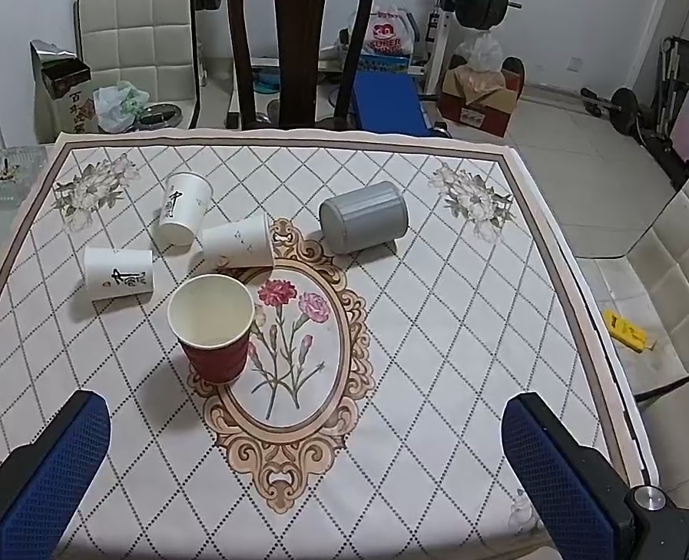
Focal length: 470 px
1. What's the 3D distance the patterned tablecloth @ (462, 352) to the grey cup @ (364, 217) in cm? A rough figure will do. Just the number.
22
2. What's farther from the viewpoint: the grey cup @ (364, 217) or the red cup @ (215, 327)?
grey cup
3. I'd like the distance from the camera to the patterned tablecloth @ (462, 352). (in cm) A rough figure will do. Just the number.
59
